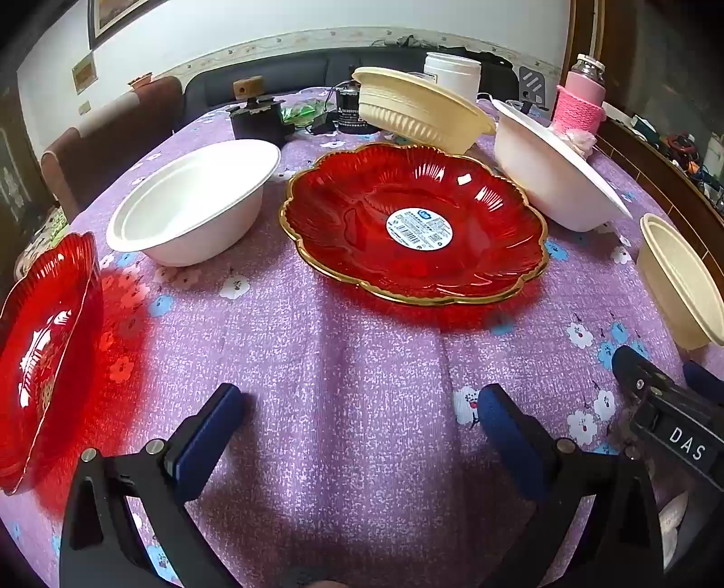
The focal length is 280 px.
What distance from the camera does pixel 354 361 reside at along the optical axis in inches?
4.60

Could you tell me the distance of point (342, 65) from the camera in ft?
3.157

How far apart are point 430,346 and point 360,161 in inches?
5.53

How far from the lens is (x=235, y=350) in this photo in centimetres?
12.1

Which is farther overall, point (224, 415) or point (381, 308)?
point (381, 308)

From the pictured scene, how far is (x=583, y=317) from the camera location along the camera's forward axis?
0.129 m

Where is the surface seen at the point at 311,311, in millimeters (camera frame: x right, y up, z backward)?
(-24, -3, -133)

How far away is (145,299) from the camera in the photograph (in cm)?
14.5

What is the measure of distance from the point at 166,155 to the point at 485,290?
518mm

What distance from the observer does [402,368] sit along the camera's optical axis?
0.114 metres

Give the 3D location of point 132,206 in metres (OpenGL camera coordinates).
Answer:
(-0.181, 0.078, -0.155)

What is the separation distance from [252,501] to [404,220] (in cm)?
17.3

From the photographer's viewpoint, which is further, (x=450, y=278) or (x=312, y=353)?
(x=450, y=278)

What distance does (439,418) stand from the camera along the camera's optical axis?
10.0 cm

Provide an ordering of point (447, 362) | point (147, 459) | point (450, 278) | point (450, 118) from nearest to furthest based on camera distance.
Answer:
point (147, 459)
point (447, 362)
point (450, 278)
point (450, 118)

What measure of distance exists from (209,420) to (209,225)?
10.3 centimetres

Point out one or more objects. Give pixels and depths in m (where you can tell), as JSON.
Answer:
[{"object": "ribbed red plate", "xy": [41, 362]}, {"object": "smooth white bowl", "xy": [195, 204], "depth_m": 0.188}, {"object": "flowered purple bench", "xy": [362, 385], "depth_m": 0.109}, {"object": "gilt-rimmed scalloped red plate", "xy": [414, 224], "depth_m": 0.172}]

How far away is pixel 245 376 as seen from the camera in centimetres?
11.2
